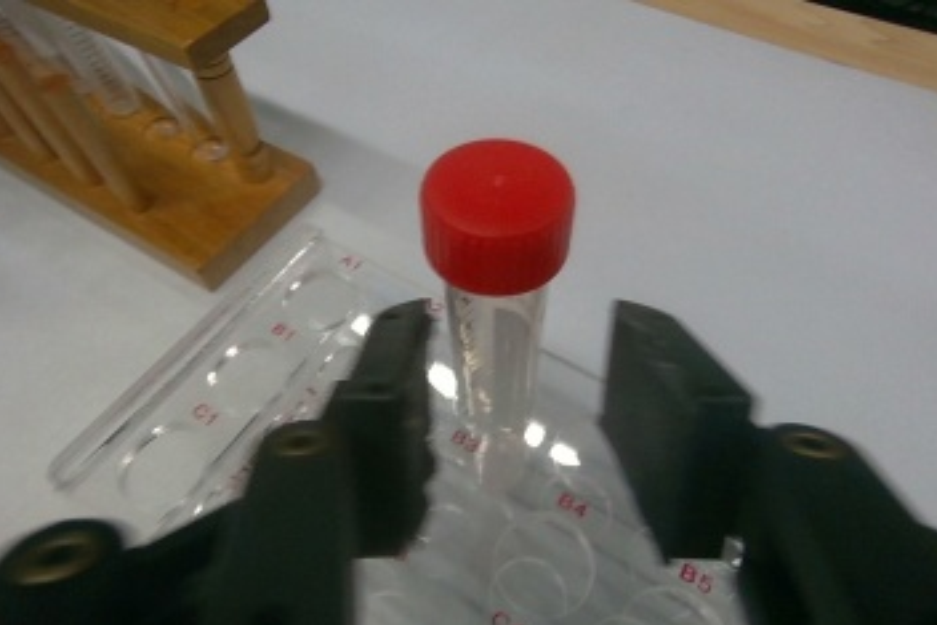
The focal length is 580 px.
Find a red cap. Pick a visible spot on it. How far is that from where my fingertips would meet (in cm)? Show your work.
Where the fingertips would meet: at (507, 352), depth ~ 11.2 cm
Red cap: at (496, 190), depth ~ 7.5 cm
Ahead = object depth - fingertip depth = 7.5 - 11.2 = -3.7 cm
Right of the fingertips ~ -0.4 cm
Down from the fingertips ~ -2.3 cm
Straight-line distance = sqrt(ahead**2 + right**2 + down**2) = sqrt((-3.7)**2 + (-0.4)**2 + (-2.3)**2) = 4.4 cm
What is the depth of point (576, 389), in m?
0.199
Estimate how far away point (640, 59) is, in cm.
30.6
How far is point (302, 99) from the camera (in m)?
0.294
